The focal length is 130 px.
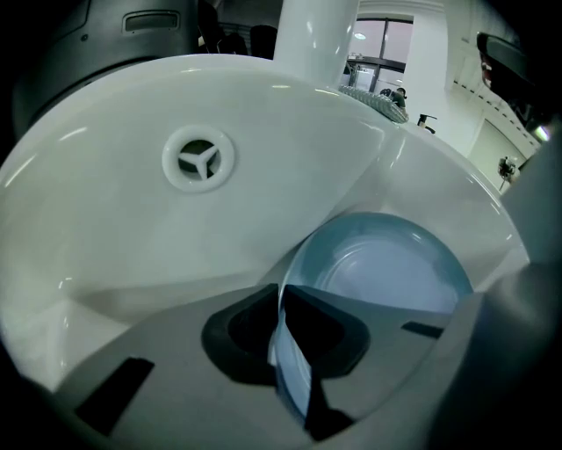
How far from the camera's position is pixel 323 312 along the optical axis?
0.06m

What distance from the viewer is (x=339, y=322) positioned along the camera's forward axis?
0.164ft
